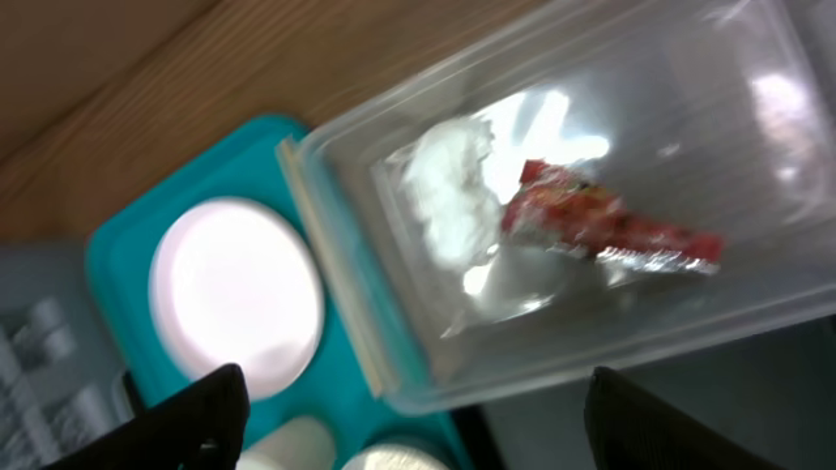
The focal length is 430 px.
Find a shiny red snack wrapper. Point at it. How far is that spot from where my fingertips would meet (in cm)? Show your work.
Where the fingertips would meet: pixel (413, 388), depth ~ 9.5 cm
Shiny red snack wrapper: pixel (567, 217), depth ~ 28.8 cm
Forward = object depth - fingertip depth = 28.8 - 9.5 = 19.3 cm
Right of the fingertips ~ 10.4 cm
Down from the fingertips ~ -4.6 cm
Straight-line distance = sqrt(forward**2 + right**2 + down**2) = sqrt(19.3**2 + 10.4**2 + (-4.6)**2) = 22.4 cm
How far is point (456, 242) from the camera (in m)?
0.309
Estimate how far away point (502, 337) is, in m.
0.330
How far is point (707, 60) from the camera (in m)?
0.275
